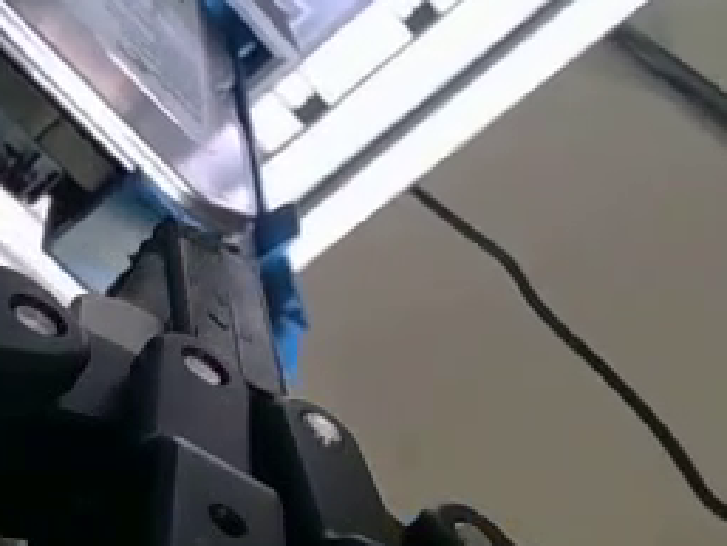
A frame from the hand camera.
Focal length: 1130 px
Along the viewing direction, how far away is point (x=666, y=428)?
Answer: Around 1.516 m.
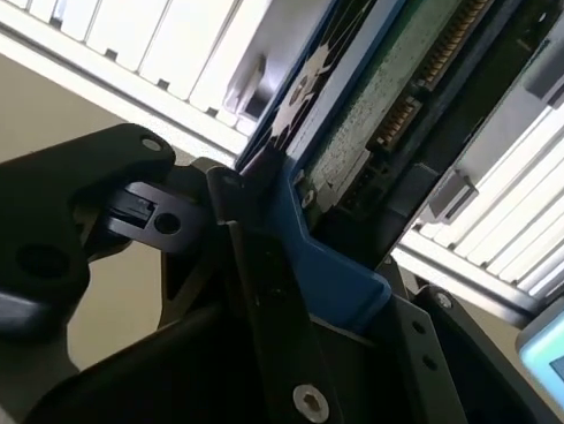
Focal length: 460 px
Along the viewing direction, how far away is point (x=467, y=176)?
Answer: Around 0.355 m.
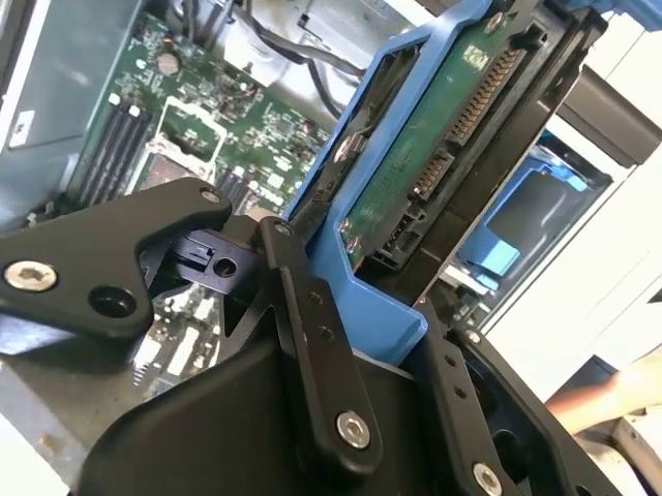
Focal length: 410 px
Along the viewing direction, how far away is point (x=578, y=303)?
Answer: Around 0.589 m.
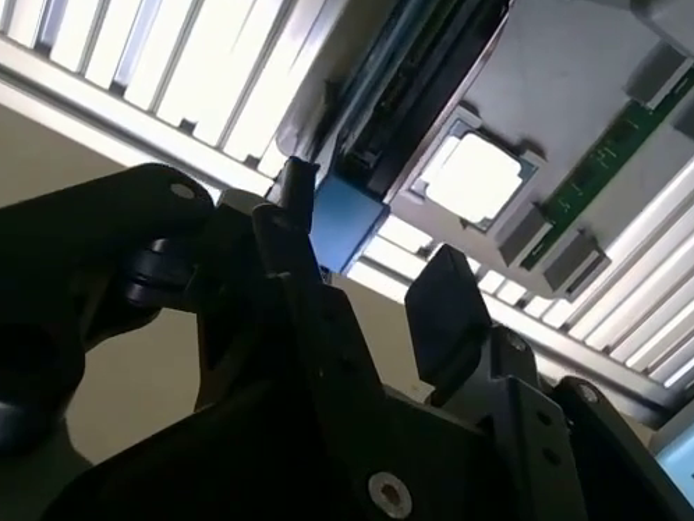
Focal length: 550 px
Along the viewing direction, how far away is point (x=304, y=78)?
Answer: Around 0.292 m.
